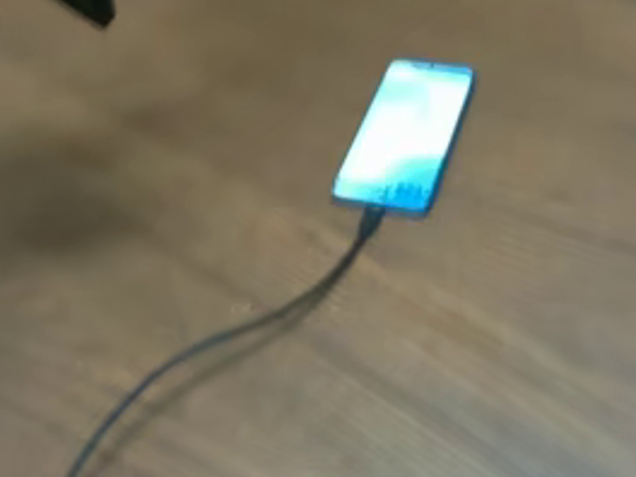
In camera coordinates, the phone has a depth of 60.5 cm.
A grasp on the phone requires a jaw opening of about 7.3 cm.
